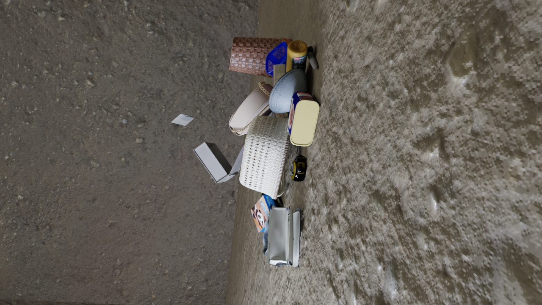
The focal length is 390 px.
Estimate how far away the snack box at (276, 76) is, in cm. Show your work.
Edges: (278, 64), (281, 117)
Actual span ~ 16.9 cm
Span in the image = sqrt((281 - 278)**2 + (117 - 64)**2) = 53 px
Distance = focal length * actual span / span in the image = 390 * 16.9 / 53 = 124.4 cm
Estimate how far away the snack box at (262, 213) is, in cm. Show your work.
Edges: (273, 199), (257, 230)
Actual span ~ 11.7 cm
Span in the image = sqrt((273 - 257)**2 + (230 - 199)**2) = 35 px
Distance = focal length * actual span / span in the image = 390 * 11.7 / 35 = 130.4 cm
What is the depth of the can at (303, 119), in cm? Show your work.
Edges: (307, 92), (297, 146)
Actual span ~ 13.6 cm
Span in the image = sqrt((307 - 297)**2 + (146 - 92)**2) = 55 px
Distance = focal length * actual span / span in the image = 390 * 13.6 / 55 = 96.4 cm
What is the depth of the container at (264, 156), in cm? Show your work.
Edges: (273, 115), (257, 191)
Actual span ~ 23.6 cm
Span in the image = sqrt((273 - 257)**2 + (191 - 115)**2) = 78 px
Distance = focal length * actual span / span in the image = 390 * 23.6 / 78 = 118.0 cm
